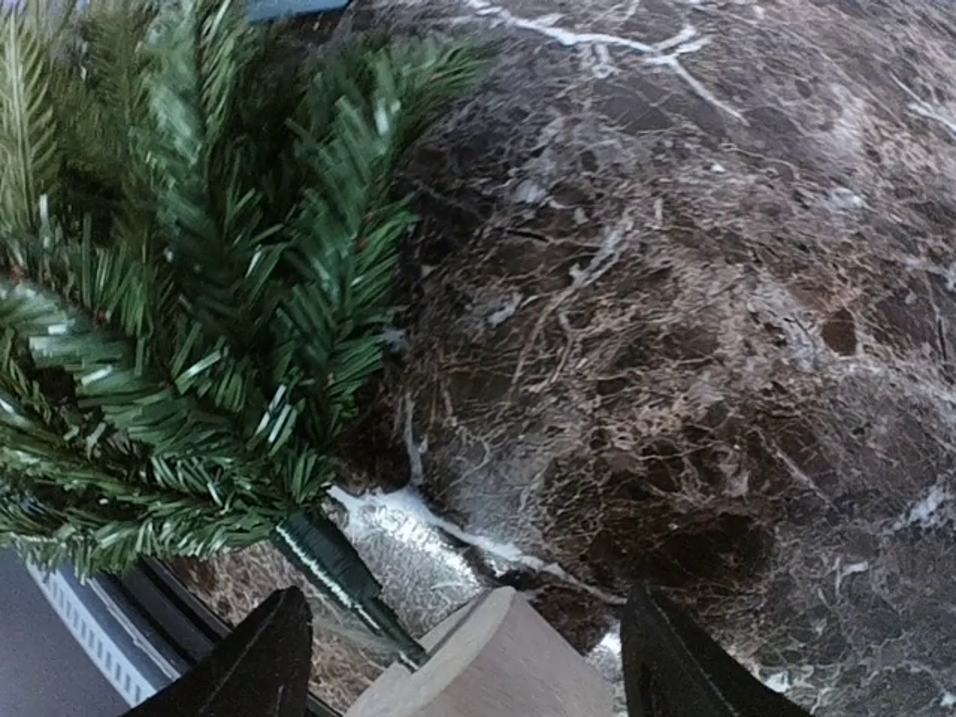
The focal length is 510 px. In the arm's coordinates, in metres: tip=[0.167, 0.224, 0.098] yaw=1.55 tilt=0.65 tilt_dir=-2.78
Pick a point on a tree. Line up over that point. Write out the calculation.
Tree: at (203, 224)
Going straight down, the gripper lands at: (535, 535)
Error right in the image ~ -0.070 m
Error up in the image ~ 0.091 m
Image right, in the arm's axes = (cos(yaw), sin(yaw)) = (cos(1.55), sin(1.55)) = (0.021, 1.000)
Image up, in the arm's axes = (-sin(yaw), cos(yaw)) = (-1.000, 0.021)
Move = error right * image right + error up * image up = -0.070 * (0.021, 1.000) + 0.091 * (-1.000, 0.021) = (-0.092, -0.068) m
Target = tip + move = (0.167, 0.224) + (-0.092, -0.068) = (0.075, 0.156) m
Length of the move = sqrt((-0.092)**2 + (-0.068)**2) = 0.114 m
Lined up to begin with (within 0.02 m)? 0.114 >= 0.02, so no
